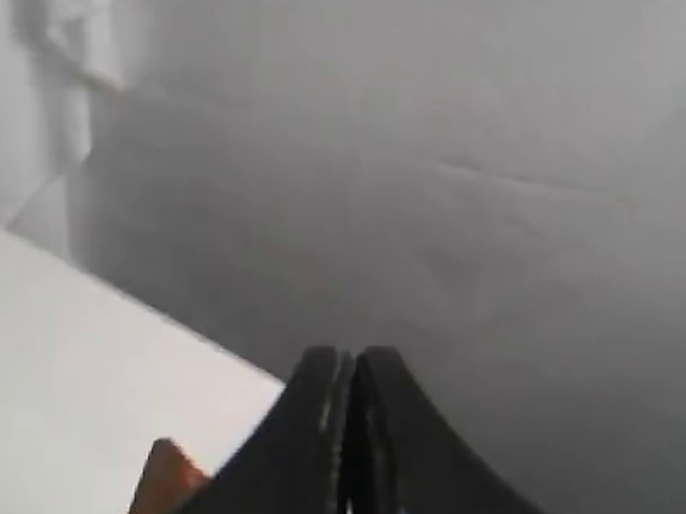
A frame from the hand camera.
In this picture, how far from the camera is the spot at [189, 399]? 80.4 centimeters
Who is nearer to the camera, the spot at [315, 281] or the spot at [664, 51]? the spot at [664, 51]
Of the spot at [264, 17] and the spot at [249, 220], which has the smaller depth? the spot at [264, 17]
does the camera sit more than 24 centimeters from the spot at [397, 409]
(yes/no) no
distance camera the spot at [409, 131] 89.2 centimeters
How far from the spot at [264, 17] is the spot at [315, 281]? 33.7 centimeters
